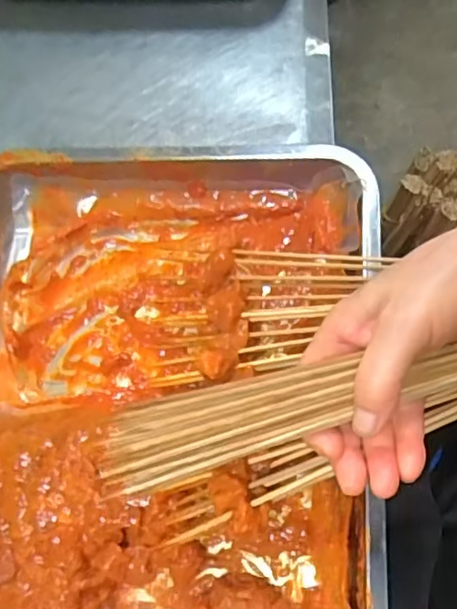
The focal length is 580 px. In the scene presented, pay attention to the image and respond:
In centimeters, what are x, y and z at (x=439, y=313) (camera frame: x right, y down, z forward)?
(9.4, 0.4, 24.7)

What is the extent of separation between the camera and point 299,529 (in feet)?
1.142

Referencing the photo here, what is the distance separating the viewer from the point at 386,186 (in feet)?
3.885

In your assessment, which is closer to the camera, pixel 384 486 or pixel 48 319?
pixel 384 486

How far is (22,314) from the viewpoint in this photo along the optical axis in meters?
0.428

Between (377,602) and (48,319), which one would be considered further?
(48,319)

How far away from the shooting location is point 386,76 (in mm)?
1292

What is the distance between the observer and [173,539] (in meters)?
0.351

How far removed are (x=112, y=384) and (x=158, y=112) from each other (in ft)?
0.773

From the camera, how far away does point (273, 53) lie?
50.2cm

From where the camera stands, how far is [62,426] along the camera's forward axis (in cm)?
37.8

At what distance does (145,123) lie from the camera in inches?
19.69

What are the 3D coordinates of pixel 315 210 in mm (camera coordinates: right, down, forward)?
(64, -65, 408)

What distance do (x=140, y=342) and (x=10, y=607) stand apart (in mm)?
177

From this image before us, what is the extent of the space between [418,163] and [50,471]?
0.587m

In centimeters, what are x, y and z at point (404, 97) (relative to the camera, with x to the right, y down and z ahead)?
(39.2, -45.1, 125.8)

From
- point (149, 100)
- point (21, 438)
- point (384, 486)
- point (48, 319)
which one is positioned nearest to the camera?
point (384, 486)

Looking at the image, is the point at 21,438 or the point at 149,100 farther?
the point at 149,100

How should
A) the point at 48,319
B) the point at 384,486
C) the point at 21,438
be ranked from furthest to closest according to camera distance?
the point at 48,319, the point at 21,438, the point at 384,486

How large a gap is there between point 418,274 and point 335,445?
0.299 ft

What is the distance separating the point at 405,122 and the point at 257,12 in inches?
31.11

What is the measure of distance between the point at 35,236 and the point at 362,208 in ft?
0.806

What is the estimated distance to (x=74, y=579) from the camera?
341 mm
